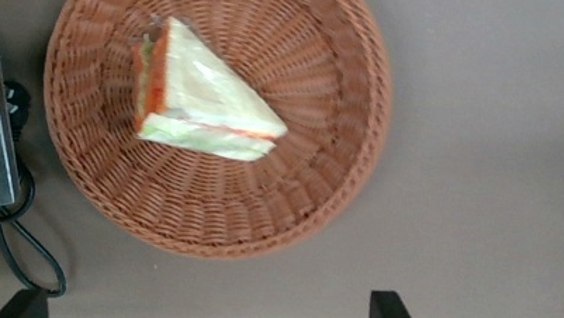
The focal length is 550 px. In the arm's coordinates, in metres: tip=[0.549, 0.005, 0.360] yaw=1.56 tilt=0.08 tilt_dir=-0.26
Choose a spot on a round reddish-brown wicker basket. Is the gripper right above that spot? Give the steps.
Round reddish-brown wicker basket: pixel (342, 144)
Spot straight below the gripper: (243, 101)
Error right in the picture ≈ 0.087 m
Error up in the picture ≈ -0.048 m
Picture right, in the arm's axes = (cos(yaw), sin(yaw)) = (cos(1.56), sin(1.56)) = (0.011, 1.000)
Picture up, in the arm's axes = (-sin(yaw), cos(yaw)) = (-1.000, 0.011)
Move = error right × picture right + error up × picture up = 0.087 × (0.011, 1.000) + (-0.048) × (-1.000, 0.011) = (0.049, 0.086) m
New position = tip + move = (0.549, 0.005) + (0.049, 0.086) = (0.598, 0.091) m
Length of the move = √(0.049² + 0.086²) = 0.099 m
Lined up (within 0.02 m)? 0.099 ≥ 0.02, so no
